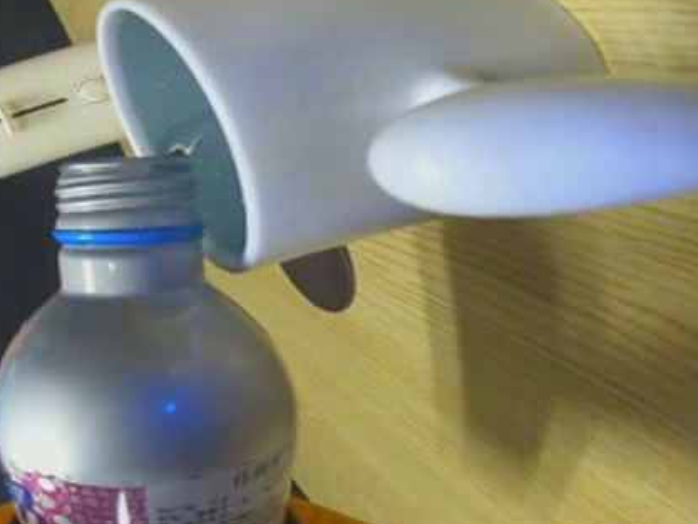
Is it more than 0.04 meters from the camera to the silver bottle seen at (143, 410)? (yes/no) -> yes
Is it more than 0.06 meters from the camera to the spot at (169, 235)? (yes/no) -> yes
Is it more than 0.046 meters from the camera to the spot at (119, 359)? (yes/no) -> yes
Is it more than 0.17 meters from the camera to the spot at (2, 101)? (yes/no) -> yes
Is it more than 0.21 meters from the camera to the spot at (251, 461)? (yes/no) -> no
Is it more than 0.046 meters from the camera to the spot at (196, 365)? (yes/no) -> yes
